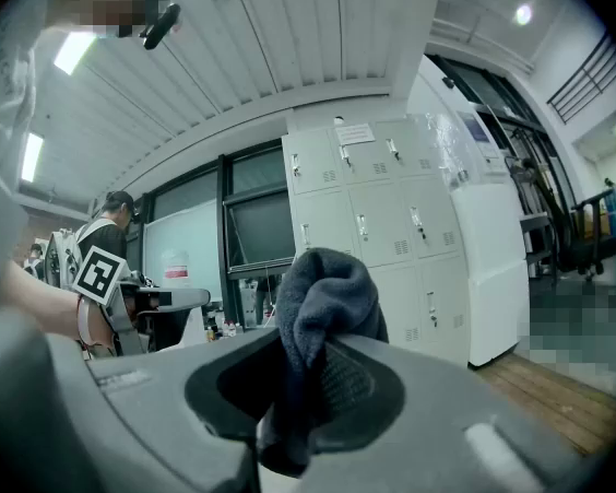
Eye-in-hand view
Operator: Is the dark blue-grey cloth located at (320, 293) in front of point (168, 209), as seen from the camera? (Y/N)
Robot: Y
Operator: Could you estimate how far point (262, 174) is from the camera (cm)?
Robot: 187.1 centimeters
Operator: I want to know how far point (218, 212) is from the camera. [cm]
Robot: 172.8 centimeters
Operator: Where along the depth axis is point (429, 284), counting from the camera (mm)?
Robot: 743 millimeters
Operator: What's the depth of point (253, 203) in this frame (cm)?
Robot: 175.8 centimeters
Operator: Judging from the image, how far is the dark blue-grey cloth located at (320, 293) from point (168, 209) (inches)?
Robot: 118.3 inches
